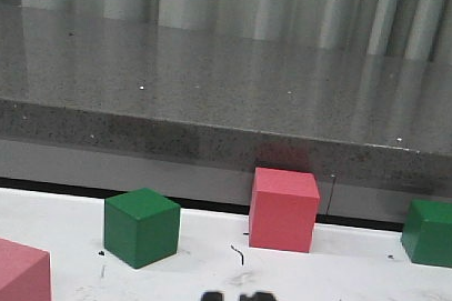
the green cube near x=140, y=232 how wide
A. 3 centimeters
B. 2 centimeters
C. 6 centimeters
C
